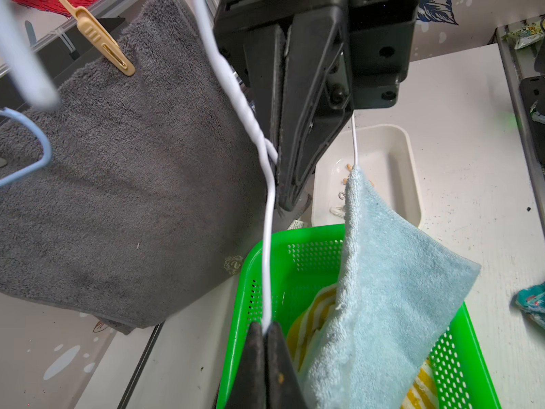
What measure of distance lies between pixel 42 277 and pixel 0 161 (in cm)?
14.6

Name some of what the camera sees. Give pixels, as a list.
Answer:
- white hanger [269,220]

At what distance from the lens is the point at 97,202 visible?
28.8 cm

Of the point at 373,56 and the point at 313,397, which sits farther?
the point at 313,397

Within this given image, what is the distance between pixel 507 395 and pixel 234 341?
1.009ft

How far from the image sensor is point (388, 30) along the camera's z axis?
106 millimetres

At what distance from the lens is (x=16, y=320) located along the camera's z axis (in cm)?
40.9

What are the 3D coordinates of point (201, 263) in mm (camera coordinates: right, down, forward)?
(-132, 100, 418)

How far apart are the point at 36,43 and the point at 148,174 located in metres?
0.35

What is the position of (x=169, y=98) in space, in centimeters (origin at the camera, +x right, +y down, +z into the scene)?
(-11.7, -11.2, 25.3)

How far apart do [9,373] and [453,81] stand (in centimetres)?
105.6

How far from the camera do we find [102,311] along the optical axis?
0.35 meters

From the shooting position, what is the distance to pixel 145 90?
246 mm

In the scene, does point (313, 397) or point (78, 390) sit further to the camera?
point (78, 390)

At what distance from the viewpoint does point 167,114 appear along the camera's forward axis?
0.858 feet

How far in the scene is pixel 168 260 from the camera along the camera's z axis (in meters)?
0.39

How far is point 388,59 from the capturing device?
0.12 m

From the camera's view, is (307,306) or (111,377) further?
(111,377)
